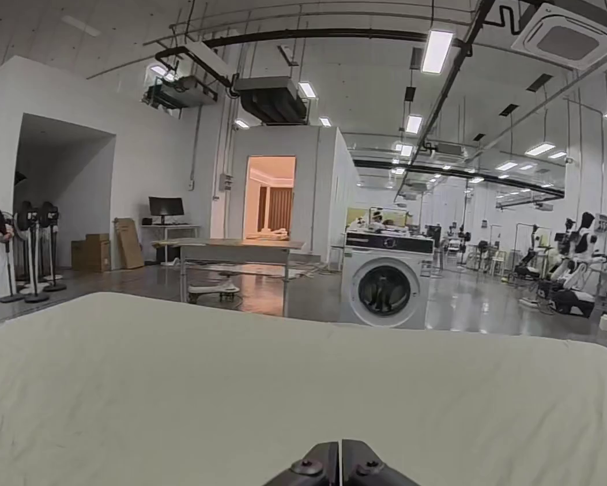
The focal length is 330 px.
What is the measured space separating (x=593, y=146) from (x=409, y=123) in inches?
170.02

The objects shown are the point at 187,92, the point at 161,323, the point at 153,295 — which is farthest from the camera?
the point at 187,92

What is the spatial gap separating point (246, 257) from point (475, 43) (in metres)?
6.927

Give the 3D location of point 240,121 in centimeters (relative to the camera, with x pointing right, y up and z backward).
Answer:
(-153.9, 291.5, -751.0)

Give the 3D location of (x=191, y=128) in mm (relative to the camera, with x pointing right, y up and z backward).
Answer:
(-2534, 2618, -6945)

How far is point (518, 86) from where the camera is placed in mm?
6861

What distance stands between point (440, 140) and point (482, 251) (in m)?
3.399

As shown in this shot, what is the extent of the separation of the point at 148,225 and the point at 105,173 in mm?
1328

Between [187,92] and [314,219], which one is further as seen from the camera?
[314,219]

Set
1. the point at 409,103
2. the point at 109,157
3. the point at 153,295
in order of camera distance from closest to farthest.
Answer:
the point at 153,295, the point at 109,157, the point at 409,103

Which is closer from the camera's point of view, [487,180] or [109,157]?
[109,157]

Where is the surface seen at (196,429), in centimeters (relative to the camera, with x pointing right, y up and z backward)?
(-16.9, -26.8, -42.1)

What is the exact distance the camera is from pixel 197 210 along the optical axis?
22.807 ft

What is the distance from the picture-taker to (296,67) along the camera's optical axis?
8.378 meters

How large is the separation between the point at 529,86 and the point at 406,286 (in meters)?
8.217

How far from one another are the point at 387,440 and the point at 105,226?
5.977 metres

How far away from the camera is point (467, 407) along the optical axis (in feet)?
1.593

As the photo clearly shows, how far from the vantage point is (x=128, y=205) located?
5.562 meters

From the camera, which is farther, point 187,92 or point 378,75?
point 378,75

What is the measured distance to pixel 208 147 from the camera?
6896mm

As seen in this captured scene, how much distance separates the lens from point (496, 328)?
3.090 meters

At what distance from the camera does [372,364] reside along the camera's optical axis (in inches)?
27.06

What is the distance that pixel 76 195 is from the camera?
5.275 metres
